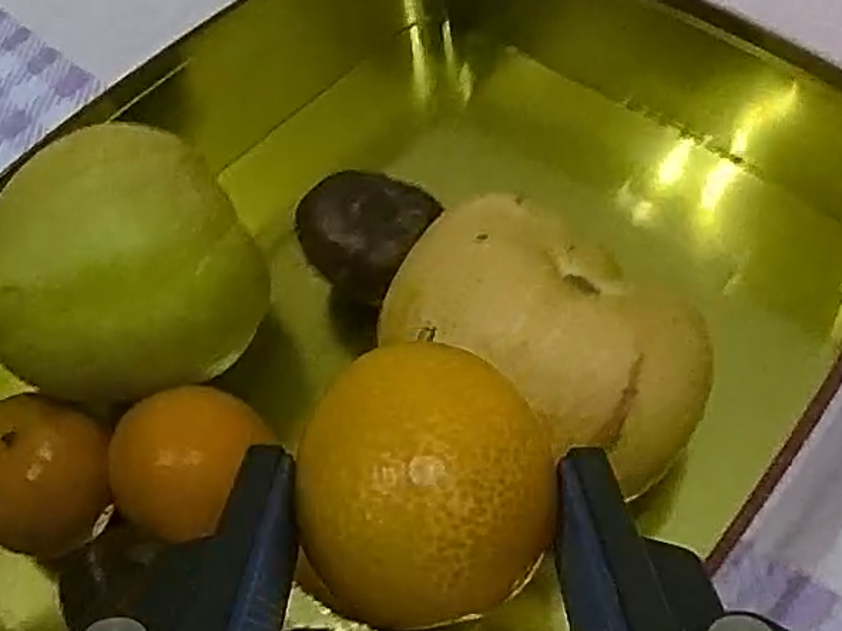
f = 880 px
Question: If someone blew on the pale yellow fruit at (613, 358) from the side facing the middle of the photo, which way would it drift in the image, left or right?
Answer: right

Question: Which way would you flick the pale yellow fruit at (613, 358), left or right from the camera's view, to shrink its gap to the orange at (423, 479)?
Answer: left

